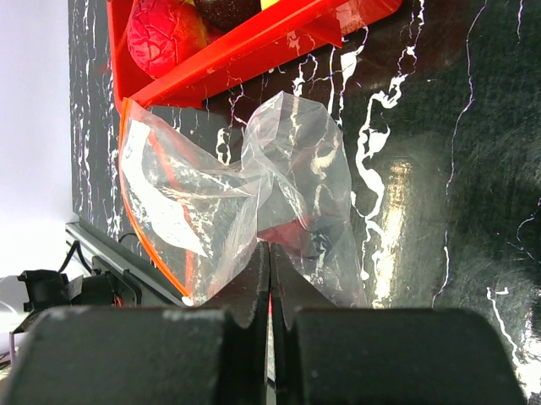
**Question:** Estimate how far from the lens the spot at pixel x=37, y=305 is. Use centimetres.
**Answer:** 45.7 cm

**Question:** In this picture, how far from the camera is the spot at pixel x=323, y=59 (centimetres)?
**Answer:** 25.5 cm

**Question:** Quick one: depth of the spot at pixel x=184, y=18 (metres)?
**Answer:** 0.253 m

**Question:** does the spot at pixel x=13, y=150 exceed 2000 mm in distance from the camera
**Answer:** No

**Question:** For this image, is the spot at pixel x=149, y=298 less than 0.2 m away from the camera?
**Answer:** No

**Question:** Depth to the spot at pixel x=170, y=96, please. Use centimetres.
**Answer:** 31.4 cm

